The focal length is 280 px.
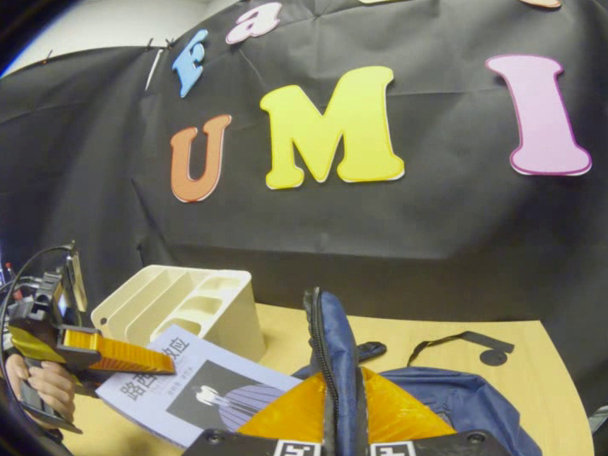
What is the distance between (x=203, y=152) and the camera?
0.853 metres

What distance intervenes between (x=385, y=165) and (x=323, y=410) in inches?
21.17

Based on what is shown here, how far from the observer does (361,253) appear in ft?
1.940

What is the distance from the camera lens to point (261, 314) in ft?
2.306

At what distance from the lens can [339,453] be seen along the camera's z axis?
0.061 meters

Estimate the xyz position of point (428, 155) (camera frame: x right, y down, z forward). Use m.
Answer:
(0.235, -0.169, 0.495)

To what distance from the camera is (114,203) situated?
3.173 ft

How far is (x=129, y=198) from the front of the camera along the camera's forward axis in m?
1.025

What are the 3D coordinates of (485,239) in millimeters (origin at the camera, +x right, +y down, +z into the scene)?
(343, 15, 454)

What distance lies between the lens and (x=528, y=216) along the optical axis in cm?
40.1

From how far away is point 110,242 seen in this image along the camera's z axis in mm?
971

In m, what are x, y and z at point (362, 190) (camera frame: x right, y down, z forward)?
(0.122, -0.092, 0.579)

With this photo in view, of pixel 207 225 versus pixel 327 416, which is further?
pixel 207 225

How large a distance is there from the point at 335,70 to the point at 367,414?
0.719 m

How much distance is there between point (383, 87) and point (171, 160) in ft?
2.563

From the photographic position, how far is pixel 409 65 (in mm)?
486

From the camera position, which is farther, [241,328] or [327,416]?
[241,328]

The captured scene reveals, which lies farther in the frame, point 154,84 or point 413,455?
point 154,84

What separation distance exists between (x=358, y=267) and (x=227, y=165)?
0.501m

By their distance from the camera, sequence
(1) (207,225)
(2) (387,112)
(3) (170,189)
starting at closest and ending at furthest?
(2) (387,112), (1) (207,225), (3) (170,189)

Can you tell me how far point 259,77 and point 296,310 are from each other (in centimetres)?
75.3

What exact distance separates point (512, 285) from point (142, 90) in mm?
1625

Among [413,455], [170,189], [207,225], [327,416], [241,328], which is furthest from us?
[170,189]
